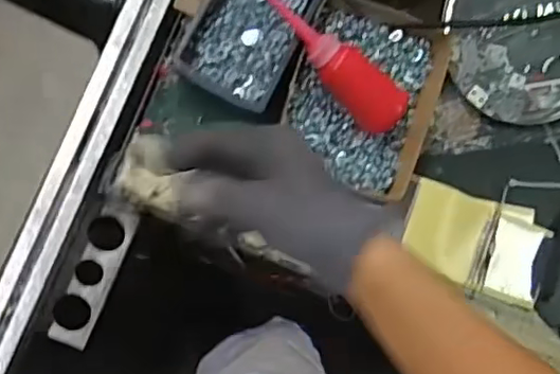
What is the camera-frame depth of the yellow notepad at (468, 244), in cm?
65.2
